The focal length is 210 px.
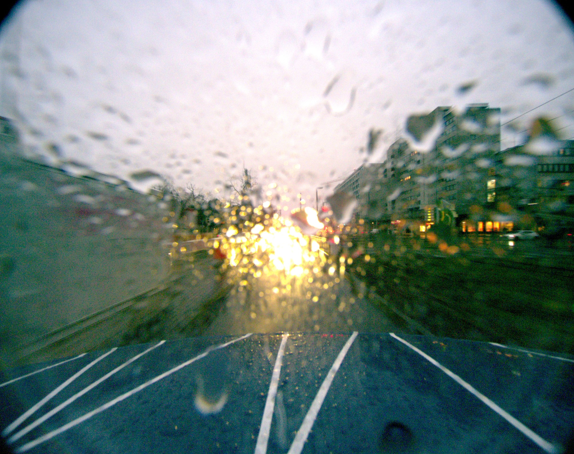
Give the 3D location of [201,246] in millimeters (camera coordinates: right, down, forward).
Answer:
(-2601, 607, 6215)

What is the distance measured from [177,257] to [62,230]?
399 inches

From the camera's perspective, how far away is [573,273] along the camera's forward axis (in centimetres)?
767

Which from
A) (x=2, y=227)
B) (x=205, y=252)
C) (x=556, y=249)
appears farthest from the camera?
(x=556, y=249)

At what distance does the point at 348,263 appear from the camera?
373 inches

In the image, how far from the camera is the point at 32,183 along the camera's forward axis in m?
16.0

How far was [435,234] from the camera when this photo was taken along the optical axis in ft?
165

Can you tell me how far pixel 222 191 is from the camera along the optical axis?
230 inches

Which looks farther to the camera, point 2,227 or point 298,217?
point 298,217

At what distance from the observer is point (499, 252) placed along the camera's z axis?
45.8ft

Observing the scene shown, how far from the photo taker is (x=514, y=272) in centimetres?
765

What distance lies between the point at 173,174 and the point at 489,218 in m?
63.0

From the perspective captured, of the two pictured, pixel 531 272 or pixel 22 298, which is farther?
pixel 531 272

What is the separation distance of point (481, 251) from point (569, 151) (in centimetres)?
6062

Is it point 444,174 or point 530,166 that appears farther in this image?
point 444,174

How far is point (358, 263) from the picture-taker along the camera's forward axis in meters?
9.25

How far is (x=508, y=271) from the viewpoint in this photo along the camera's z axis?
8211 millimetres

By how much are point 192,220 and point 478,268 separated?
1125 cm

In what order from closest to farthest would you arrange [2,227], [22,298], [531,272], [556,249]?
[22,298] → [2,227] → [531,272] → [556,249]

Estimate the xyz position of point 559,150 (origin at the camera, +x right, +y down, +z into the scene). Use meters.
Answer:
(60.45, -16.99, 46.11)

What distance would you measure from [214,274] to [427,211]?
48.2m

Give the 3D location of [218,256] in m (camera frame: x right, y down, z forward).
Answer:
(-2.64, 1.11, 7.87)

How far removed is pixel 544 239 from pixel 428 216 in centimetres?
1569
